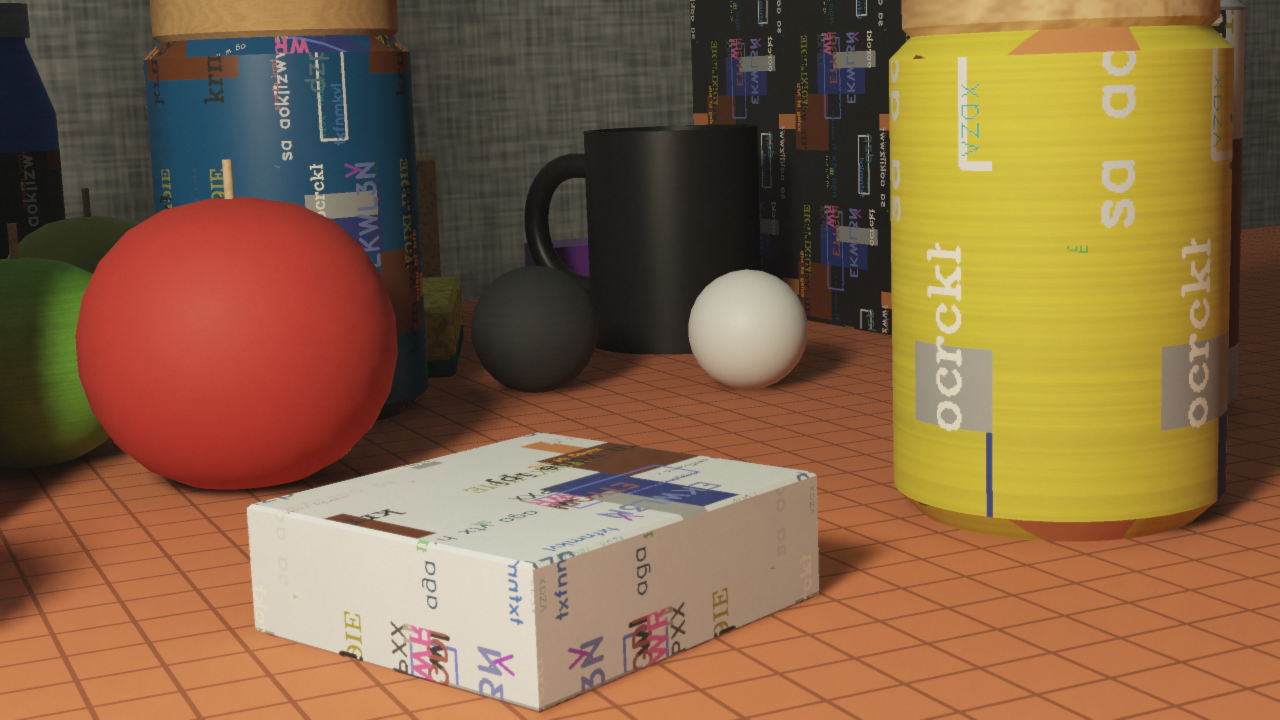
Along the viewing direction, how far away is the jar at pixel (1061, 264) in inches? About 14.6 inches from the camera.
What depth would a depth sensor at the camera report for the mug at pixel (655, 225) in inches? Looks like 25.9 inches.
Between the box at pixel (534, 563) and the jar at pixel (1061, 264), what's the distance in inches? Straight line: 5.7 inches.
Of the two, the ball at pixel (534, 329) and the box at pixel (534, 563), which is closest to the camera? The box sits closer.
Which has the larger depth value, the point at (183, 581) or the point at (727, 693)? The point at (183, 581), by depth.
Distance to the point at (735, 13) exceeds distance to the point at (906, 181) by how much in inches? By about 14.6 inches.
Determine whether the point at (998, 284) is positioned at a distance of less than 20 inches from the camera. yes
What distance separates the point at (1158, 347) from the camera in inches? That's 14.8 inches.
